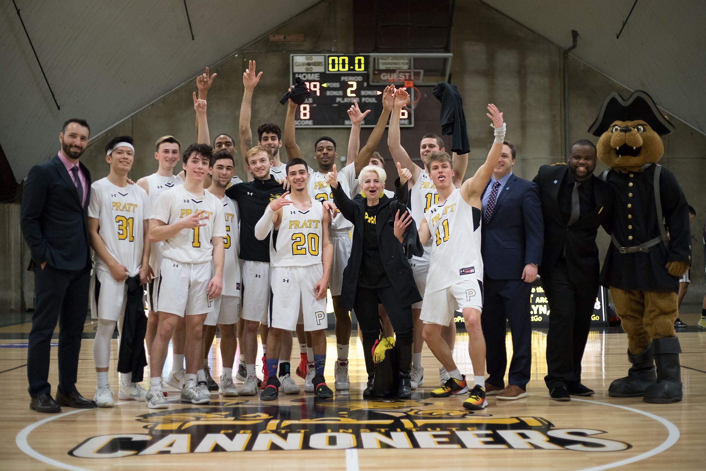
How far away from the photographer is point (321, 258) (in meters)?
4.79

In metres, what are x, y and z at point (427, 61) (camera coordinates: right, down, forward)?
(1.49, -3.46, 12.04)

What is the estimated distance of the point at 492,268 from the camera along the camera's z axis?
4.55m

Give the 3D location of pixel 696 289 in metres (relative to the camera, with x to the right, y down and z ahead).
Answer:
(8.07, 1.27, 14.15)

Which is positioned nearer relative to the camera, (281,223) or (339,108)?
(281,223)

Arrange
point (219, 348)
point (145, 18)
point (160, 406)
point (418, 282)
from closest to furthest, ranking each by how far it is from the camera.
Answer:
point (160, 406), point (418, 282), point (219, 348), point (145, 18)

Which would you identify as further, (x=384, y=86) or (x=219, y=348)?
(x=384, y=86)

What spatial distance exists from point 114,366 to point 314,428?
363 centimetres

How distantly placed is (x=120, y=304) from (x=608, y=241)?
12.8m

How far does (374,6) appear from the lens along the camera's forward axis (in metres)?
13.4

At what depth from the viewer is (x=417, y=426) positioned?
358 centimetres

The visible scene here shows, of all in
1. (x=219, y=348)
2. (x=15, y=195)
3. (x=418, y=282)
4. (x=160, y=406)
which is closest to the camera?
(x=160, y=406)

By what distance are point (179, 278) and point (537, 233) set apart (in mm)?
2666

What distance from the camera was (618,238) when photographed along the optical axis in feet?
15.4

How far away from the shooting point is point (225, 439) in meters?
3.31

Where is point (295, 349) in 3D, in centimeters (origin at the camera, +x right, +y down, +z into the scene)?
(-75, 149, 786)

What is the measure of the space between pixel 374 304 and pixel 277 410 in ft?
3.70

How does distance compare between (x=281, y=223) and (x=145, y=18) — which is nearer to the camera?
(x=281, y=223)

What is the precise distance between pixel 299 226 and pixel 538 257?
1826 millimetres

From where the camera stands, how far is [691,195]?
14.4 meters

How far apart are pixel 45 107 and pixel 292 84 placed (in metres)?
4.76

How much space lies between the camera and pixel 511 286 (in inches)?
177

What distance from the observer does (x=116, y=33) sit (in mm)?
10320
